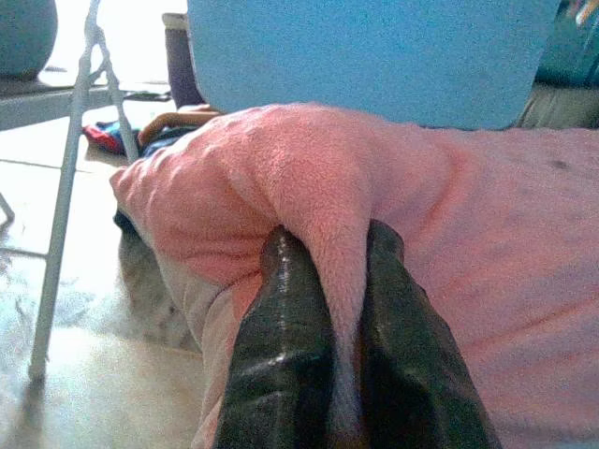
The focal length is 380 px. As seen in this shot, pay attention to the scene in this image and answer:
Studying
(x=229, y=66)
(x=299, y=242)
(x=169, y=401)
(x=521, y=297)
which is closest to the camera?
(x=299, y=242)

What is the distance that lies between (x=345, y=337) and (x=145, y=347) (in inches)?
27.02

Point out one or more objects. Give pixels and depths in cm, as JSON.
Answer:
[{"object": "white metal frame leg", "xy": [66, 177], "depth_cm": 57.7}]

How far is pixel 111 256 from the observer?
0.86m

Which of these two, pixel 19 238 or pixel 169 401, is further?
pixel 19 238

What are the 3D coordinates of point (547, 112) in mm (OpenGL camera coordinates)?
(566, 261, -872)

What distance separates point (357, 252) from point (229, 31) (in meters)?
0.31

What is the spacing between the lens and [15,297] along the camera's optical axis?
0.73 metres

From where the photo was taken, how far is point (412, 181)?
0.375 feet

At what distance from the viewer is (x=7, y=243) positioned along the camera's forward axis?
860 mm

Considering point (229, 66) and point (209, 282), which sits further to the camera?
point (229, 66)

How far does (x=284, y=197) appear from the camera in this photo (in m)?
0.08

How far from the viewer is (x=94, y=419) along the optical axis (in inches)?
21.39

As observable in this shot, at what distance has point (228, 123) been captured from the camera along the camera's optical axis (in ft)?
0.44

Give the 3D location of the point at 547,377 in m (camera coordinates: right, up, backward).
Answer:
(0.057, -0.035, -0.088)

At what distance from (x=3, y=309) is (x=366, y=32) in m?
0.79

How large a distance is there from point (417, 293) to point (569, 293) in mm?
62

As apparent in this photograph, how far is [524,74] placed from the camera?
15.01 inches
